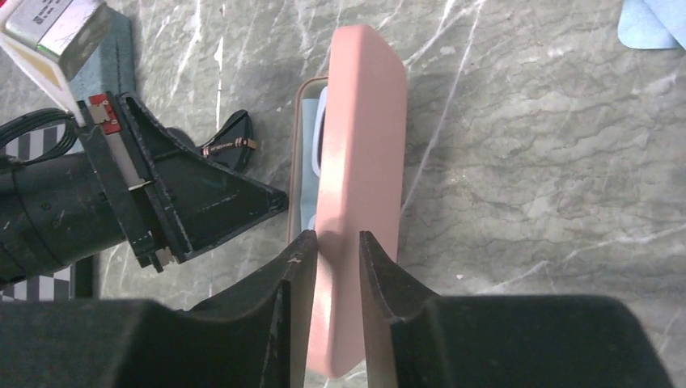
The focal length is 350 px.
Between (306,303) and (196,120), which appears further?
(196,120)

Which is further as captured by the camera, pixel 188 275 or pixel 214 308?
pixel 188 275

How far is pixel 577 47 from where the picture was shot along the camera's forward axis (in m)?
0.181

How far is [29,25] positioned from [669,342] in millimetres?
333

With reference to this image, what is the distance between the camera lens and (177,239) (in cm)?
19.4

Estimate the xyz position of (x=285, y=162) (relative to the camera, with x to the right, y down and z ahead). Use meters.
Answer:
(-0.050, -0.023, 0.271)

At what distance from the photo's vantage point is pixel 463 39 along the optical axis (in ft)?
0.686

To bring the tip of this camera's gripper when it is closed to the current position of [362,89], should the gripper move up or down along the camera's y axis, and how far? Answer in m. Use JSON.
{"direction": "up", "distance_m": 0.064}

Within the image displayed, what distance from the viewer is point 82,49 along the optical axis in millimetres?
178

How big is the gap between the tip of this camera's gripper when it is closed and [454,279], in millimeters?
95

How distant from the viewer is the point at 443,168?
0.698ft

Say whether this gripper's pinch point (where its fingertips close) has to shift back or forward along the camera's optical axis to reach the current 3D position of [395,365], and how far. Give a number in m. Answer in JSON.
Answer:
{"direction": "back", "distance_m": 0.096}

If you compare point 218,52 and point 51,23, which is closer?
point 51,23

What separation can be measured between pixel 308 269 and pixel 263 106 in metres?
0.200

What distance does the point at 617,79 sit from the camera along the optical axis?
6.79 inches

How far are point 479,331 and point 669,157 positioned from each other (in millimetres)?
193

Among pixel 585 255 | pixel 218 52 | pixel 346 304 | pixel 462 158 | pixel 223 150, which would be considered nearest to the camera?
pixel 346 304

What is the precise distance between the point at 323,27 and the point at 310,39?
13mm

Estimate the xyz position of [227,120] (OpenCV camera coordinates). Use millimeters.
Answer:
(-102, -60, 292)

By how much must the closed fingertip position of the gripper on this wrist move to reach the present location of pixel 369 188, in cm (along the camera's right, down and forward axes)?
(1.5, -2.0, 1.7)

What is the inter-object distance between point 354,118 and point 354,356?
0.110 m

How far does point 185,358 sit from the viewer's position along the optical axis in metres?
0.040

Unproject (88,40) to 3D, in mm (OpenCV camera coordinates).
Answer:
(-135, -78, 179)

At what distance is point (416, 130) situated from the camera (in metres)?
0.221

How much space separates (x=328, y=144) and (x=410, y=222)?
94mm

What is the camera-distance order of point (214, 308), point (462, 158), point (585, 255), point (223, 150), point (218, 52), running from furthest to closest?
point (218, 52) > point (223, 150) > point (462, 158) > point (585, 255) > point (214, 308)

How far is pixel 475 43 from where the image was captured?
0.675 ft
